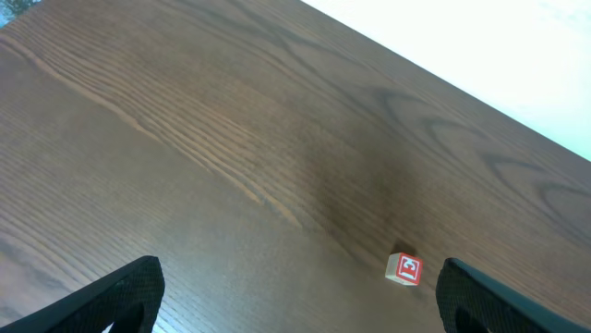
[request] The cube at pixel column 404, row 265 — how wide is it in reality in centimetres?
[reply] 3.9
